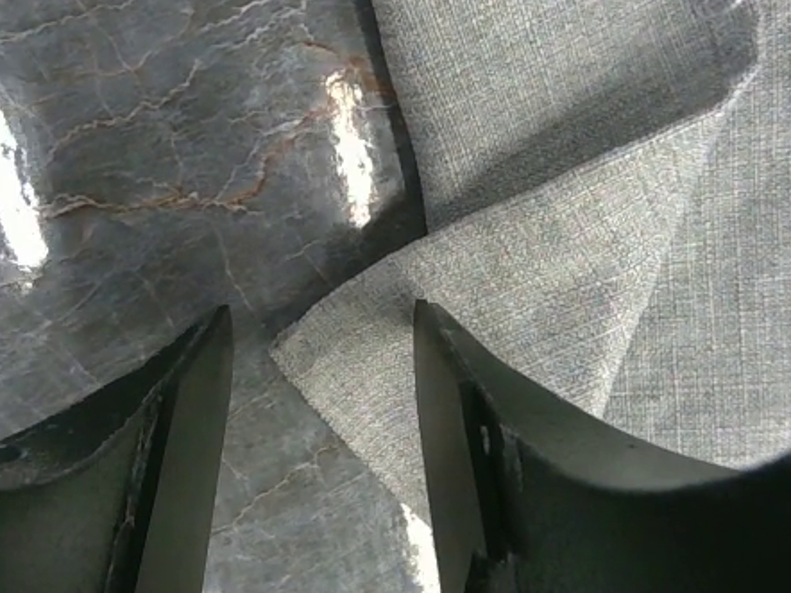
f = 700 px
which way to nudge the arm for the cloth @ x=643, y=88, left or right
right

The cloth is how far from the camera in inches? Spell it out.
six inches

